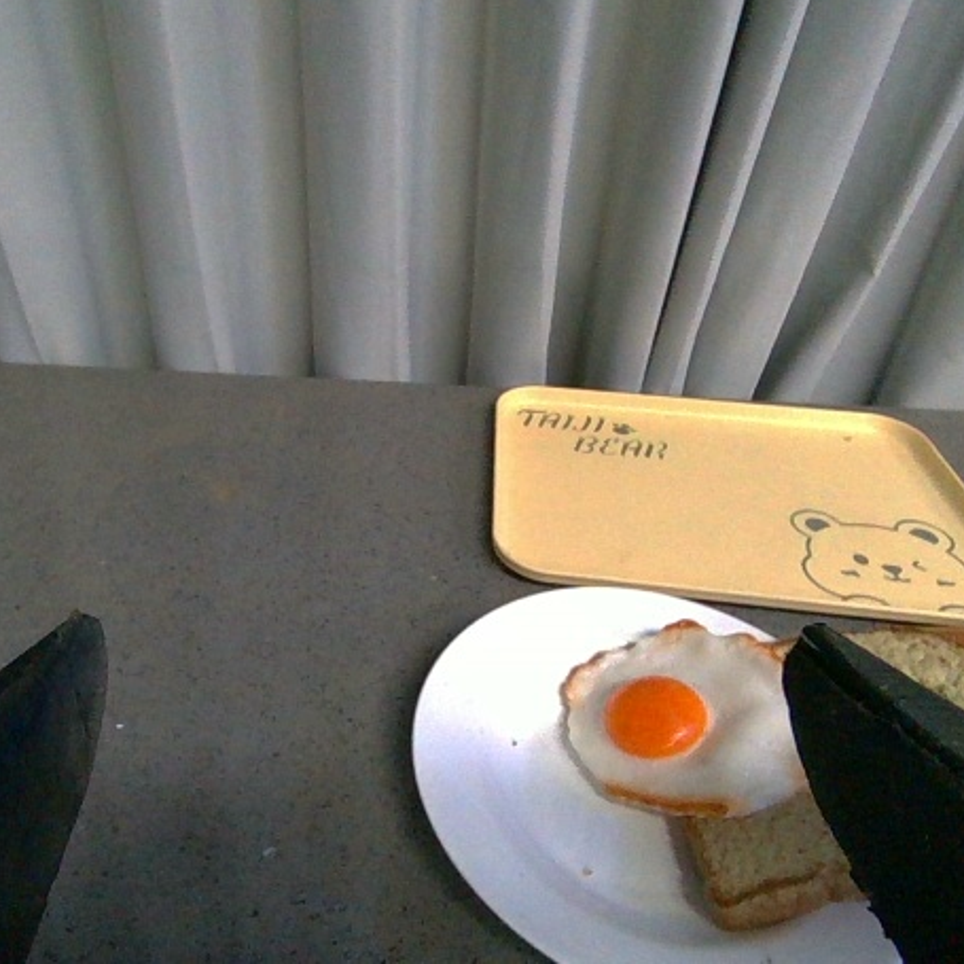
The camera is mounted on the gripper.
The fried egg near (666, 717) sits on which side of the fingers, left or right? right
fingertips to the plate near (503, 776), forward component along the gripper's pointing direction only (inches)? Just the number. 6.8
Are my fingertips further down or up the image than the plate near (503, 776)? up
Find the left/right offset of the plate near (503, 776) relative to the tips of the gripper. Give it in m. right 0.052
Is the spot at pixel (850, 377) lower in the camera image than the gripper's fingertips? no
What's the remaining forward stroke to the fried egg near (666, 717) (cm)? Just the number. 18.0
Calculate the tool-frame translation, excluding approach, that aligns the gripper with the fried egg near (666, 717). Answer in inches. right 4.7 and down 7.9
